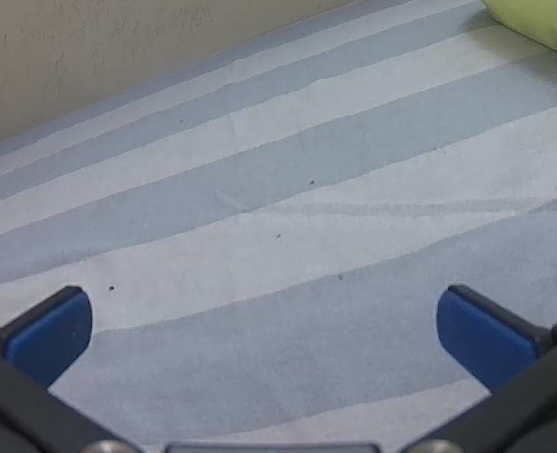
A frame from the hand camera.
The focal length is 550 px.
Input: what's the real distance pixel x=267, y=409 to pixel x=1, y=247
[millimetres]
Output: 268 mm.
Input: I'd like the distance from the camera to pixel x=114, y=44. [millimetres]
Output: 542 mm.
Input: Work out how far pixel x=267, y=409 is from the camera's viewpoint. [millimetres]
Output: 193 mm.
Input: If I drew a straight line from pixel x=448, y=172 to pixel x=528, y=342, how long would it be? [millimetres]
Output: 164 mm.
Input: Please tell me the depth of pixel x=197, y=376 as seen from the camera. [millimetres]
Output: 216 mm.
